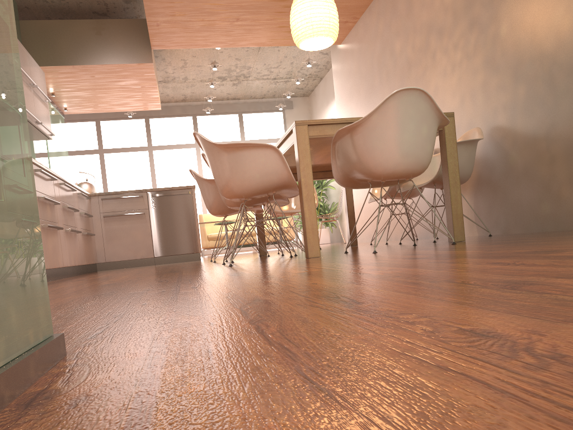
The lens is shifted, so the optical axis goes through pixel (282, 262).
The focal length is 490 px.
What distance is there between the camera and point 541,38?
3.24 m

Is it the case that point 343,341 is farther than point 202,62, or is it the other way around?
point 202,62

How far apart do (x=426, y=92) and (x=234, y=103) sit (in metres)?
8.95

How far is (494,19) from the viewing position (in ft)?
12.1

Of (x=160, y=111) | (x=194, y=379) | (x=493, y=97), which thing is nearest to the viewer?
(x=194, y=379)

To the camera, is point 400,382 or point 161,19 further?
point 161,19

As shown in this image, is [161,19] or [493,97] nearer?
[493,97]

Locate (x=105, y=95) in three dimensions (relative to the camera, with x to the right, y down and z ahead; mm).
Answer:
(-2703, -2553, 7530)

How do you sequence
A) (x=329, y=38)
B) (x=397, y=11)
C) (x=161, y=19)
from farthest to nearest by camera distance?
1. (x=161, y=19)
2. (x=397, y=11)
3. (x=329, y=38)

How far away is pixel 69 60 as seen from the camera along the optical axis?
20.5 feet

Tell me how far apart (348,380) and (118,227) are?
5739 mm

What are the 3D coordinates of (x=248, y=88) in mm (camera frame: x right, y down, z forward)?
(-714, -3653, 10360)

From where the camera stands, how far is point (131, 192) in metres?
5.75

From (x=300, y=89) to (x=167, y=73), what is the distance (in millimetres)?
3068

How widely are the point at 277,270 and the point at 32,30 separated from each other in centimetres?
598

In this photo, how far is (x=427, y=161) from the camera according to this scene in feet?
9.27

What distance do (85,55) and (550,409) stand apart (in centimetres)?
713

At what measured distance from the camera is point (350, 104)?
22.4 feet

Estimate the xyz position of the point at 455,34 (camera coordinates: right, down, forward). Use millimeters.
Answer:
(1465, -1935, 4183)

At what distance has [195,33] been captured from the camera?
20.1 feet

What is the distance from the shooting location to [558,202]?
128 inches

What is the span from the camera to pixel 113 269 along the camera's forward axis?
575 centimetres

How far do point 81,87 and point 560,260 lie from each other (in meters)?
7.35
